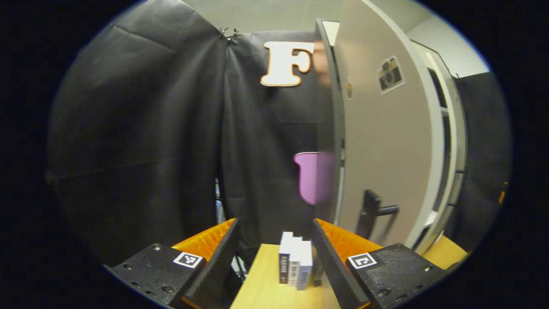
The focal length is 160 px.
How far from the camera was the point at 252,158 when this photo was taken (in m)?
0.711

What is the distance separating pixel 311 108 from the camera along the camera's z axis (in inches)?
25.32

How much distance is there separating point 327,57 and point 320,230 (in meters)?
0.409

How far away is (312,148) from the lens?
0.676 meters

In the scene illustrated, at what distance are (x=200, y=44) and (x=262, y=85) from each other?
0.374 meters

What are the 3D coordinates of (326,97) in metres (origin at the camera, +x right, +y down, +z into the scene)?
(0.141, -0.176, 0.381)

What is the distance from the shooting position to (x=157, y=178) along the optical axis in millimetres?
337

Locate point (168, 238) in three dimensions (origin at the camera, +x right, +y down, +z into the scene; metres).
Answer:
(-0.323, 0.291, 0.326)

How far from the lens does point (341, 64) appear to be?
0.286 meters

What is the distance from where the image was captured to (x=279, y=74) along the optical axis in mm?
635

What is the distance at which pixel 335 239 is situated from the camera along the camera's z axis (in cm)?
9.9

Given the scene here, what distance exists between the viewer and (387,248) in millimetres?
60

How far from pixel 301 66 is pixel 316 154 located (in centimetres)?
47.3

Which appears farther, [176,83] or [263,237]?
[263,237]

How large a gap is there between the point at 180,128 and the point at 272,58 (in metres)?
0.561

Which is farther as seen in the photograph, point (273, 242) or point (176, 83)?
point (273, 242)

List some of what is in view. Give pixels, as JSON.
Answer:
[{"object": "table", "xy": [263, 293]}]
